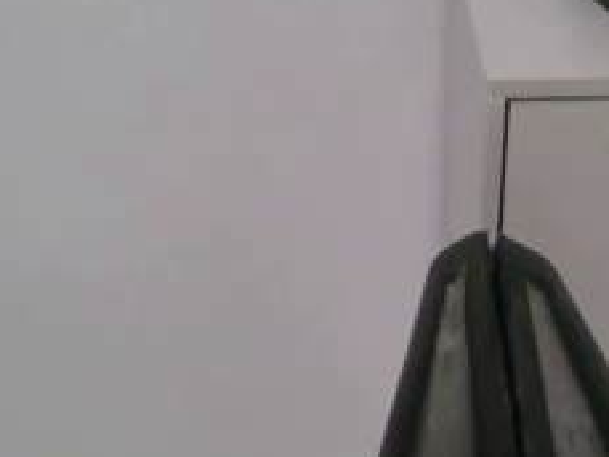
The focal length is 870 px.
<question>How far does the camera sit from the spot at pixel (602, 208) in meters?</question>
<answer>Relative to the camera, the spot at pixel (602, 208) sits at a depth of 0.356 metres.</answer>
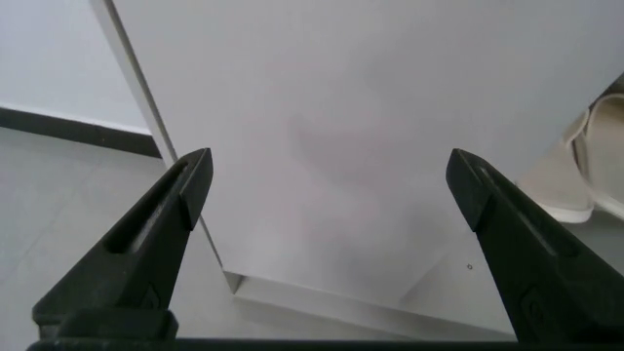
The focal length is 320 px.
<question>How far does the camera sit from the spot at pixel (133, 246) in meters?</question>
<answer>Relative to the camera, the spot at pixel (133, 246) sits at a depth of 0.081 metres.</answer>
